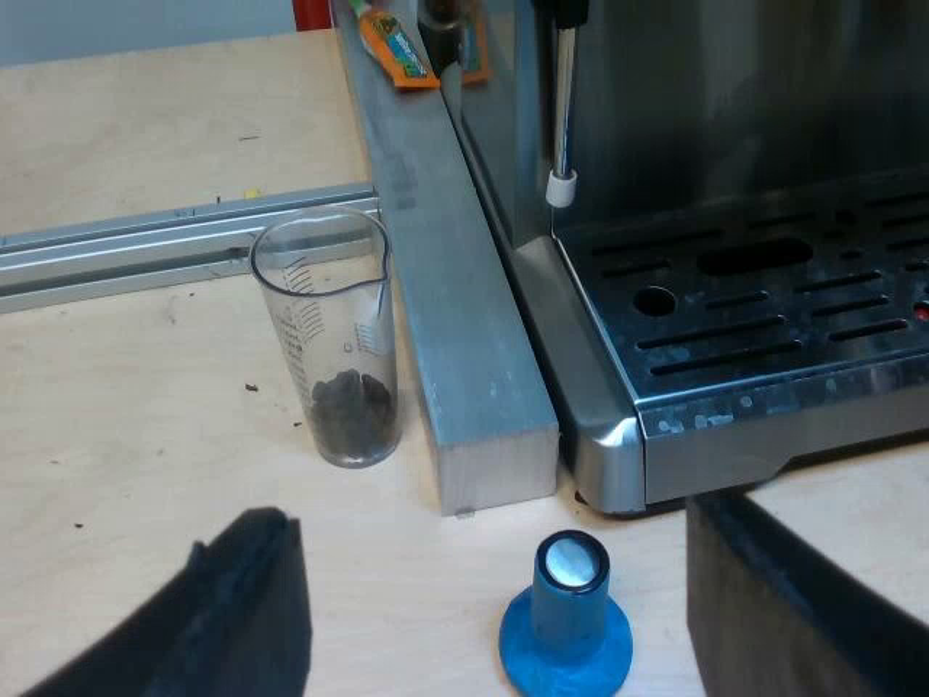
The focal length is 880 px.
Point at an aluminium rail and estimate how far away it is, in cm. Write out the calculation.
Pixel: (129, 247)
Endpoints: (181, 210), (193, 282)
Size in the image = √((193 - 181)² + (282 - 210)²) = 73 px
True size ≈ 3.9 cm
Depth = focal length × true size / size in the image = 880 × 3.9 / 73 = 47.0 cm
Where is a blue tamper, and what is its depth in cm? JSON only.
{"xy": [568, 623], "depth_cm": 29.5}
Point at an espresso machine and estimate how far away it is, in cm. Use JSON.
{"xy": [727, 219], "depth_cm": 42.6}
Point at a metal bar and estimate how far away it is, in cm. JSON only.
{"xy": [450, 318], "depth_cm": 39.3}
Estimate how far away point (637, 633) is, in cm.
34.4
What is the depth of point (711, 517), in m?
0.106
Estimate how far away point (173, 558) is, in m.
0.372
